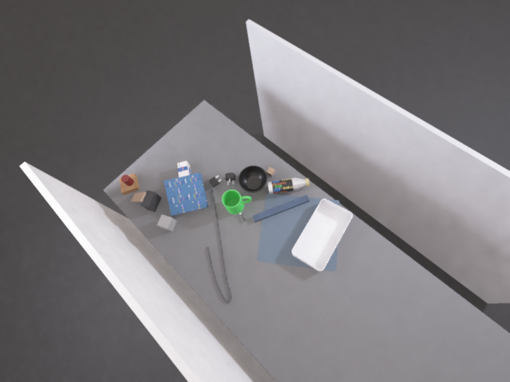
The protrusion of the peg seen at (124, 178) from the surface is 43 mm.
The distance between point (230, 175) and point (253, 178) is 96 mm.
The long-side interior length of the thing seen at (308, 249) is 243 mm.
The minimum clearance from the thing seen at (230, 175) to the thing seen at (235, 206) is 54 mm.
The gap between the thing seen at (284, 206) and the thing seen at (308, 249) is 40 mm.
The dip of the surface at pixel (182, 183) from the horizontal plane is 20°.
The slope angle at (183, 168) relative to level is 1°.
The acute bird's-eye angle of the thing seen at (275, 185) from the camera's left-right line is 7°.
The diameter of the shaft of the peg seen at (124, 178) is 35 mm.
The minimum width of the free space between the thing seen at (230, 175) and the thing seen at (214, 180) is 18 mm.
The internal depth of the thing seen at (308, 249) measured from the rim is 33 mm.
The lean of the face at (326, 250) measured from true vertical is 90°.
